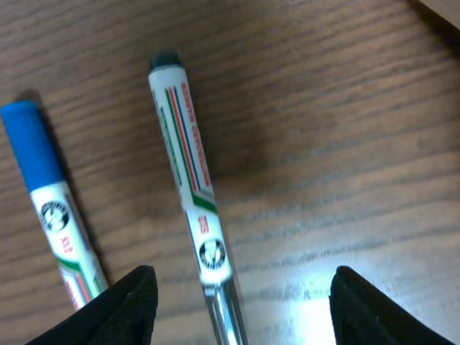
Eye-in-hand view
The left-right offset of the blue marker located at (33, 149) with respect to the end effector is 4 inches to the left.
Looking down the gripper's axis, the fingertips are behind the blue marker located at (33, 149) by 2 inches.
